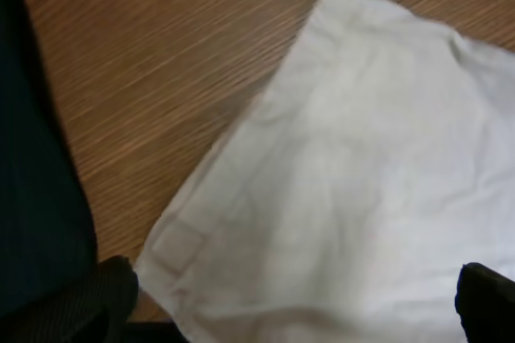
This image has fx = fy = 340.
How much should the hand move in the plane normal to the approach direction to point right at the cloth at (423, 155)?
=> In gripper coordinates, pointing the fingers straight at the cloth at (423, 155) calls for a shift of 91 mm right and 36 mm down.
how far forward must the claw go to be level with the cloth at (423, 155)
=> The fingertips would come level with the cloth at (423, 155) after a forward move of 148 mm.
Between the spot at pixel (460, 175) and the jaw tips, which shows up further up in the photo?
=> The spot at pixel (460, 175) is further up in the photo.
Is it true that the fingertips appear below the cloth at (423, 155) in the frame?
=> Yes.
